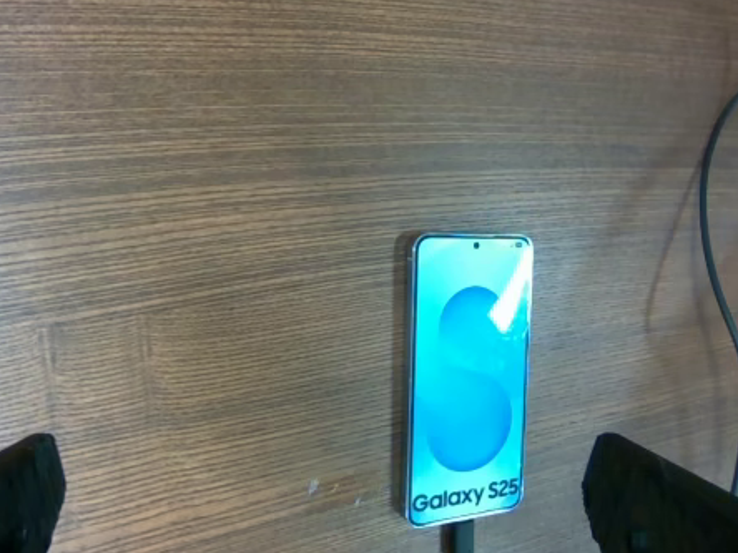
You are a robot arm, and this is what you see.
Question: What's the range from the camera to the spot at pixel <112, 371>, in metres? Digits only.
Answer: 0.211

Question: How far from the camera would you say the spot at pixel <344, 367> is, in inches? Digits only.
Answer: 10.0

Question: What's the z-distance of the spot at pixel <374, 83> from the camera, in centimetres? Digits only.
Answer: 25.3

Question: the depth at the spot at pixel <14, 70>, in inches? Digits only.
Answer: 7.5

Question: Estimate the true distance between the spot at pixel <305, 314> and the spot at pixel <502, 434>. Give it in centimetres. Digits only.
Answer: 12.4

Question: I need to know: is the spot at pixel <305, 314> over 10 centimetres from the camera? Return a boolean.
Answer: true

